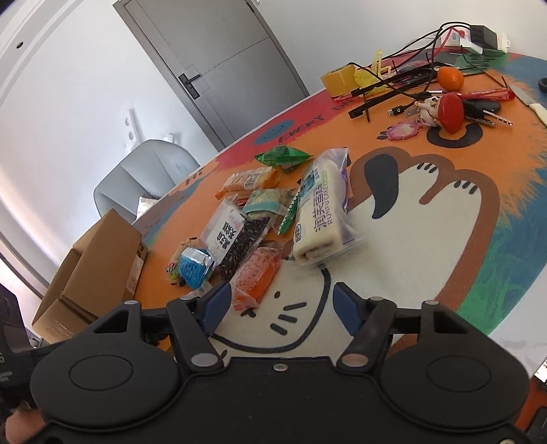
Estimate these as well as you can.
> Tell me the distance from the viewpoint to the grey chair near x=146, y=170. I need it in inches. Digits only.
39.2
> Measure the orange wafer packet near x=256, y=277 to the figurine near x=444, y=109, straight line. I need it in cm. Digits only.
24.1
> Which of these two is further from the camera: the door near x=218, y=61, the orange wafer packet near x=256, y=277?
door
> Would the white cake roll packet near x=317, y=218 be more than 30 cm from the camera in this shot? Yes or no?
no
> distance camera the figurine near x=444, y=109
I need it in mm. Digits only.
195
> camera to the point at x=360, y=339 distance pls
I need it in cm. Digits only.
6.5
